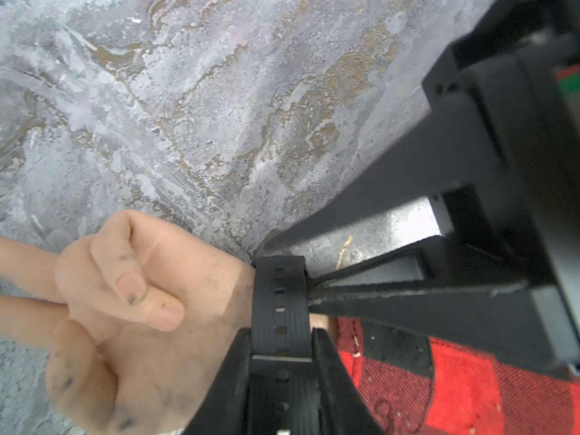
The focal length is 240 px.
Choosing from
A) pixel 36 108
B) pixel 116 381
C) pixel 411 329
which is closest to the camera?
pixel 411 329

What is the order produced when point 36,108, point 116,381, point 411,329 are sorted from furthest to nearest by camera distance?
point 36,108
point 116,381
point 411,329

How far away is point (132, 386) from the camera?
0.108 m

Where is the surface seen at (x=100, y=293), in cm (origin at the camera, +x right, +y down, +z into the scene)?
(-8.0, 3.0, 10.2)

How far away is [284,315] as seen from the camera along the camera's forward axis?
8.9 centimetres

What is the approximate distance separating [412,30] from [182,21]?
0.499 feet

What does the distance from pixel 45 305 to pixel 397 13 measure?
0.859 feet

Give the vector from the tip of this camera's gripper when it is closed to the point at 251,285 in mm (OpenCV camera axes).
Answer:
(-15, -17, 15)

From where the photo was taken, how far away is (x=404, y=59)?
0.163 meters

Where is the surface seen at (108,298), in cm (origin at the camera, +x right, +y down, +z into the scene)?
(-7.6, 3.2, 10.2)

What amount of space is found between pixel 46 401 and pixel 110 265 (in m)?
0.122

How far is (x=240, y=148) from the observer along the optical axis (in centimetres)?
15.3

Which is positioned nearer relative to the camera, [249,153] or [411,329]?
[411,329]

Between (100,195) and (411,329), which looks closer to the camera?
(411,329)

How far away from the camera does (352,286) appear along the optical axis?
0.097 meters

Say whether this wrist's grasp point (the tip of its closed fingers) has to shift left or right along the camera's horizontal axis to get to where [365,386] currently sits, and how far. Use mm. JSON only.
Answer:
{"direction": "right", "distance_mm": 36}

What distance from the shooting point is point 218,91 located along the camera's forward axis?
150 millimetres

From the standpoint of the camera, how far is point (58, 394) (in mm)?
90

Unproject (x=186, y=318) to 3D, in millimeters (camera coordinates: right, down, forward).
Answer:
(-46, 42, 109)

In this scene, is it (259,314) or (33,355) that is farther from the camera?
(33,355)

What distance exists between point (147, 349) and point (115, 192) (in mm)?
88

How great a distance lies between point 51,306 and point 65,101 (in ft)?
0.360

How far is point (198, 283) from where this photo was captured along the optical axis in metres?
0.111

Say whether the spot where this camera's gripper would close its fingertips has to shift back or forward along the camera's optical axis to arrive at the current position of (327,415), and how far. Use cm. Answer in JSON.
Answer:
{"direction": "back", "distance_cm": 3.1}

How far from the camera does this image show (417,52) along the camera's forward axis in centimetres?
16.4

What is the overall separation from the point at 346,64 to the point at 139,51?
13.1 cm

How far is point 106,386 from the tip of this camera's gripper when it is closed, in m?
0.079
